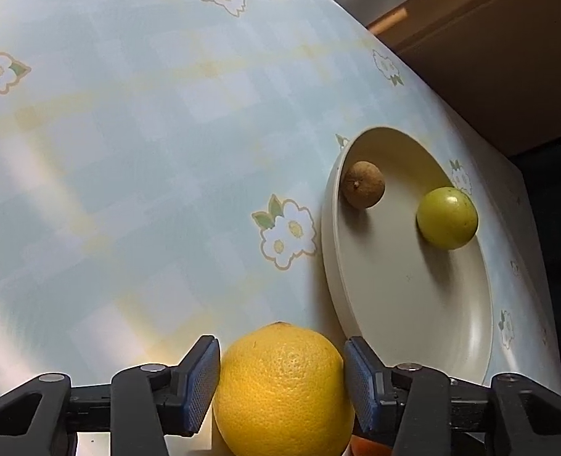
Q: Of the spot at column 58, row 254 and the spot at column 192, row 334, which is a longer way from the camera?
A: The spot at column 192, row 334.
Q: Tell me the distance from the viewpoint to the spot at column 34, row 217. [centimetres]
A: 15.2 centimetres.
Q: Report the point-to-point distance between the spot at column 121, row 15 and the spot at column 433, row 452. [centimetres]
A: 23.1 centimetres.
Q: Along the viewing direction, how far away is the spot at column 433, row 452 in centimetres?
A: 6.6 centimetres.
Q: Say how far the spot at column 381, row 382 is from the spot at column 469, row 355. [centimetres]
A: 24.4 centimetres.
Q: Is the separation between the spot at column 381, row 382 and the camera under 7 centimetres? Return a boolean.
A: False
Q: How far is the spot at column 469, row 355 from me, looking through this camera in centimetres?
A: 31.6 centimetres.
